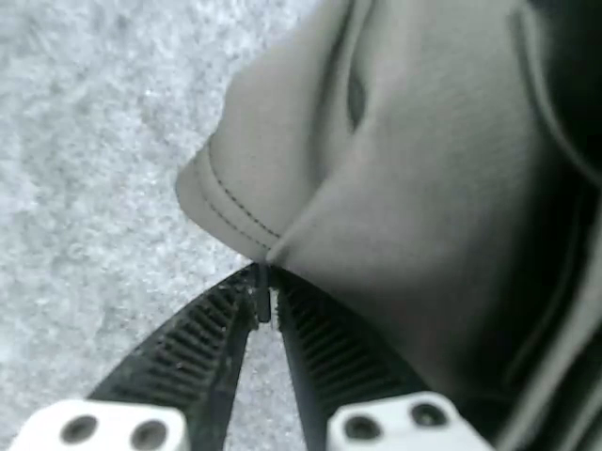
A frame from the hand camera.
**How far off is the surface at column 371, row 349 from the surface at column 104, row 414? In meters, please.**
0.054

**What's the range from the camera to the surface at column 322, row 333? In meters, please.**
0.100

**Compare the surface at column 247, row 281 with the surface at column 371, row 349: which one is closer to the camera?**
surface at column 371, row 349

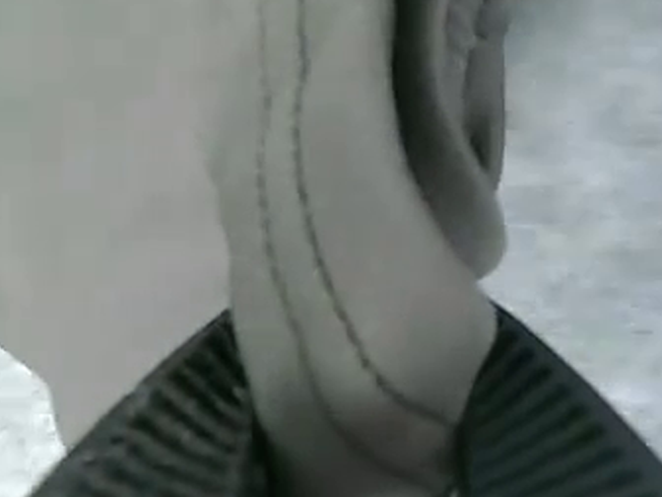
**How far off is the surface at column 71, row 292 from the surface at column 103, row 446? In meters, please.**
0.132

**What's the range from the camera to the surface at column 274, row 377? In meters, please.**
0.108

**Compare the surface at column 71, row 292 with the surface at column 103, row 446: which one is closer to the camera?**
surface at column 103, row 446

